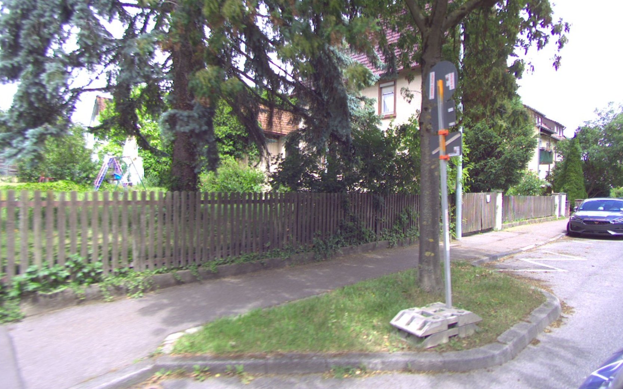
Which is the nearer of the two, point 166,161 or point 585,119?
point 166,161

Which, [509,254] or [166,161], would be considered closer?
[509,254]

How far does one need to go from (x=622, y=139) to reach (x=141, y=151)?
3261 centimetres

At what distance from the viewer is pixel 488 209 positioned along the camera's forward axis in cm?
1354

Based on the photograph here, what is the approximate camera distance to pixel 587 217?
13.4m

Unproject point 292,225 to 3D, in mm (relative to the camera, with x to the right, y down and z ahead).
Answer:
(-352, 553, 6774)

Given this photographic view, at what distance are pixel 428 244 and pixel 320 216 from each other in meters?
3.42

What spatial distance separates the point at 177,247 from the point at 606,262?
8822 millimetres

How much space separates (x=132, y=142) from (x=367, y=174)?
603 centimetres

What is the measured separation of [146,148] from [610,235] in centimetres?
1654

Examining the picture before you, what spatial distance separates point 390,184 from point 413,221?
154 centimetres

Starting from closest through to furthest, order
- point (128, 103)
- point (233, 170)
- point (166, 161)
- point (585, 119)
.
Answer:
1. point (128, 103)
2. point (233, 170)
3. point (166, 161)
4. point (585, 119)

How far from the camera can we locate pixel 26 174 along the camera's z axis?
22.0 metres

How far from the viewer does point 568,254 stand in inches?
363

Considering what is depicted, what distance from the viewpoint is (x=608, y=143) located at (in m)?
27.3

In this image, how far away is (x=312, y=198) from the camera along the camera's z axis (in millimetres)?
7174

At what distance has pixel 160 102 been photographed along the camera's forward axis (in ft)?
19.4

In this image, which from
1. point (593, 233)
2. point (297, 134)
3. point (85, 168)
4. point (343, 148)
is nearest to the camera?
point (343, 148)

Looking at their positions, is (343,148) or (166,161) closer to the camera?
(343,148)

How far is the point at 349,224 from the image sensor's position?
792 cm

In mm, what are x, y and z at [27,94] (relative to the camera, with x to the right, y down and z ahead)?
(-4417, -1496, 5669)

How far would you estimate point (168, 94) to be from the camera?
18.8 feet

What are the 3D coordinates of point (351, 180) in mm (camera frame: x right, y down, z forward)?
(866, -282, 8034)
